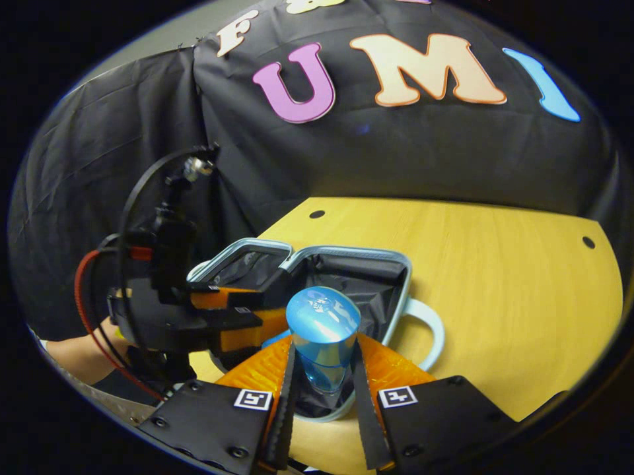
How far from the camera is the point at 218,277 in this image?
1.662ft

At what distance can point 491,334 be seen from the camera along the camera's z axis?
0.22m

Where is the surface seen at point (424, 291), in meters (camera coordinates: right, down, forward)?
(0.198, 0.113, 0.341)

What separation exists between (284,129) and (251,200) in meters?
0.42

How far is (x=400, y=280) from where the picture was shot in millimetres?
330

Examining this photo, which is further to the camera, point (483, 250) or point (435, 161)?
point (435, 161)

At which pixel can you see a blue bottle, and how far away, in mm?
[323,330], 89 mm

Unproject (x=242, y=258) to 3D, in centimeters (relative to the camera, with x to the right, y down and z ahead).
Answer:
(-20.7, 6.6, 55.5)

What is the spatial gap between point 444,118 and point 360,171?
34.1 centimetres

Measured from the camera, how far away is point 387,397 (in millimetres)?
59

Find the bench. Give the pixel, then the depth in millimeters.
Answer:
(495,277), 300 millimeters

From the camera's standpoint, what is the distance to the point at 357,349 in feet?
0.37

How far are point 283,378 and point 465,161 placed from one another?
0.66 metres

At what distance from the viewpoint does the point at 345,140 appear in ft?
1.96

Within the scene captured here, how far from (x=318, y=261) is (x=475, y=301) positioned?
32.9 cm

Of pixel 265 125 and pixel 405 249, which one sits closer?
pixel 405 249

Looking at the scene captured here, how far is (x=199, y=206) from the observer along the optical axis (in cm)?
83.2

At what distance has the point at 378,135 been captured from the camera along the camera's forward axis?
53.6 cm

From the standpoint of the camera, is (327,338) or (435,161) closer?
(327,338)
